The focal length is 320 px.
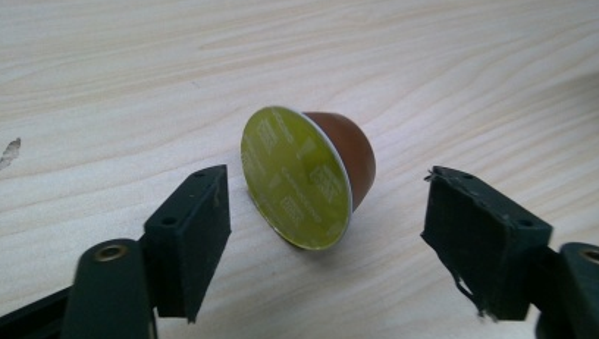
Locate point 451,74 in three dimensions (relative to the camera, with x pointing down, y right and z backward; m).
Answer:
(-0.057, 0.091, -0.189)

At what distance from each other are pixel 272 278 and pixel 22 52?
17.4 cm

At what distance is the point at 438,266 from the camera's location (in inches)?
5.11

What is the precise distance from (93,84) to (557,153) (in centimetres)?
24.2

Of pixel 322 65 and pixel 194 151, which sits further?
pixel 322 65

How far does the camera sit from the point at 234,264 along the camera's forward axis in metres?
0.122

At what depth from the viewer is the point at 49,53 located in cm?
16.7

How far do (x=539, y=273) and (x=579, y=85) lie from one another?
0.195 m

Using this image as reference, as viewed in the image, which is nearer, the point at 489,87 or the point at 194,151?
the point at 194,151

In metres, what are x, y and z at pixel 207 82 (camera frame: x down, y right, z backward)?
(-0.045, -0.048, -0.167)

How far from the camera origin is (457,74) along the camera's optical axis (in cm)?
19.0

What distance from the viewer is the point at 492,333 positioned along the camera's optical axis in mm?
119

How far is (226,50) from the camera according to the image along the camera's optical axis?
181 millimetres

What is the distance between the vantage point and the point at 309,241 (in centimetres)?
11.5

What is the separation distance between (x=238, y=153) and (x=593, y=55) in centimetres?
24.6

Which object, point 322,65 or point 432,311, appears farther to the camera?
point 322,65

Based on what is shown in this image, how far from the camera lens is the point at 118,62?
16.8 centimetres

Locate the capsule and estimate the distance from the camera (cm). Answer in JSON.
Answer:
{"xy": [313, 175], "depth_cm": 10.3}
